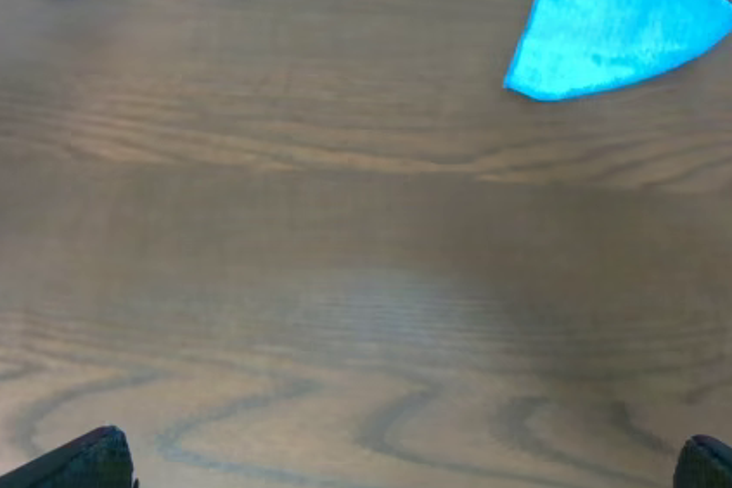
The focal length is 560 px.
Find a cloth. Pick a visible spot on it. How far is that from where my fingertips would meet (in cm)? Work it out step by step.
Where the fingertips would meet: at (397, 478), depth ~ 9.5 cm
Cloth: at (623, 23), depth ~ 51.5 cm
Ahead = object depth - fingertip depth = 51.5 - 9.5 = 42.0 cm
Right of the fingertips ~ 20.8 cm
Down from the fingertips ~ -26.5 cm
Straight-line distance = sqrt(ahead**2 + right**2 + down**2) = sqrt(42.0**2 + 20.8**2 + (-26.5)**2) = 53.8 cm
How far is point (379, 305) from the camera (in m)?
0.418
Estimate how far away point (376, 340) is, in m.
0.406
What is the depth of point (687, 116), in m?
0.503
